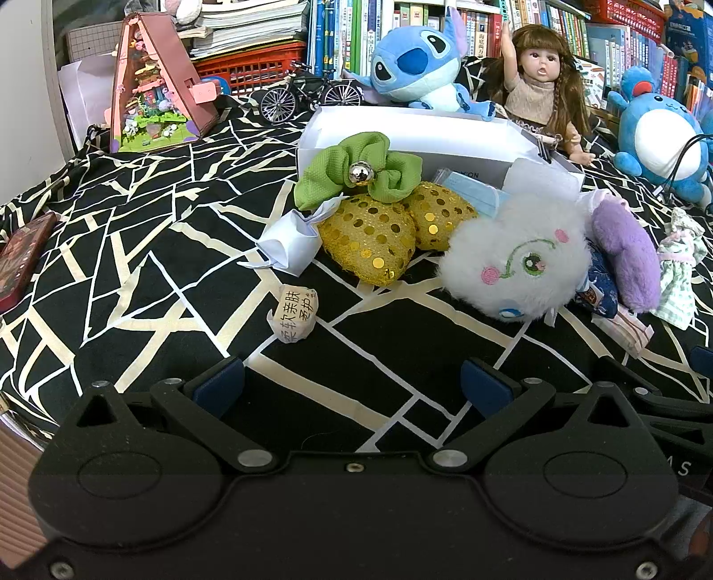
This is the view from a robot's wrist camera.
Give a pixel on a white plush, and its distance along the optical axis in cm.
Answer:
(x=517, y=263), 15.7 centimetres
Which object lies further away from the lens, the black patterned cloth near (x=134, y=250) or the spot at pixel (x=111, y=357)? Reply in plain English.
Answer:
The black patterned cloth near (x=134, y=250) is the more distant one.
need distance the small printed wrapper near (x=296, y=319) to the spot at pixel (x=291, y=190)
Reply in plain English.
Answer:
It's about 16.8 centimetres.
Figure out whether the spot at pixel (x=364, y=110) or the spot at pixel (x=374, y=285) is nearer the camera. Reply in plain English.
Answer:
The spot at pixel (x=374, y=285), by the look of it.
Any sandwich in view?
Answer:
No.
